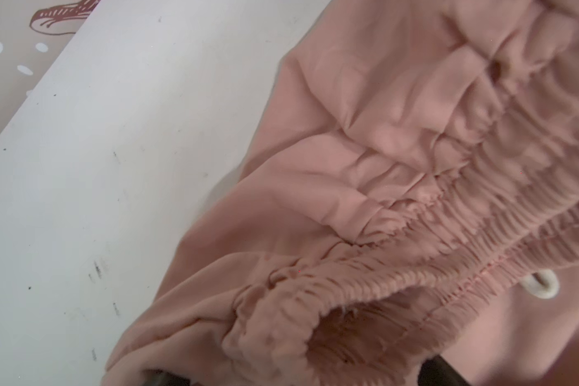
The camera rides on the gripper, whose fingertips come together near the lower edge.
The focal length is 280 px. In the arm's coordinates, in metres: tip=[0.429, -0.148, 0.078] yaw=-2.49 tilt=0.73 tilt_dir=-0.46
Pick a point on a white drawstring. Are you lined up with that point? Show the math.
White drawstring: at (542, 287)
Going straight down, the gripper lands at: (343, 324)
Gap right in the picture ≈ 0.085 m
Gap up in the picture ≈ 0.023 m
Picture right, in the arm's axes = (cos(yaw), sin(yaw)) = (cos(-2.49), sin(-2.49)) = (-0.795, -0.606)
Picture up, in the arm's axes = (-sin(yaw), cos(yaw)) = (0.606, -0.795)
Move = gap right × picture right + gap up × picture up = 0.085 × (-0.795, -0.606) + 0.023 × (0.606, -0.795) = (-0.054, -0.070) m
Target = tip + move = (0.429, -0.148) + (-0.054, -0.070) = (0.375, -0.218) m
Distance to move = √((-0.054)² + (-0.070)²) = 0.088 m
Lined up (within 0.02 m)? 0.088 ≥ 0.02, so no
